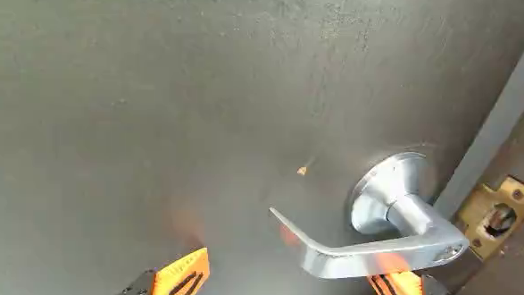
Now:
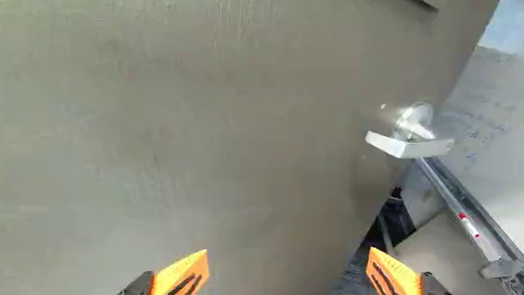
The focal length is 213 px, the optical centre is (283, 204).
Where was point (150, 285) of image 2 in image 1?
on the gripper
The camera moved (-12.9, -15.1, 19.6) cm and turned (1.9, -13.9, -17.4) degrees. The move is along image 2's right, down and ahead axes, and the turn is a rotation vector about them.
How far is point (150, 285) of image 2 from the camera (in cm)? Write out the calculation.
Same point in image 1: it moves with the camera, so can't triangulate
Depth ≈ 12.3 cm
